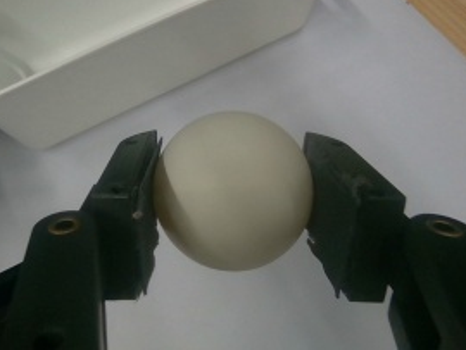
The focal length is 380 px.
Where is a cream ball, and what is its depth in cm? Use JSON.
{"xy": [233, 188], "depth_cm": 8.5}
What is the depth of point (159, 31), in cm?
23.9
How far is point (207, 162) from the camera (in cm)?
8.8
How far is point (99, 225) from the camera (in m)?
0.076
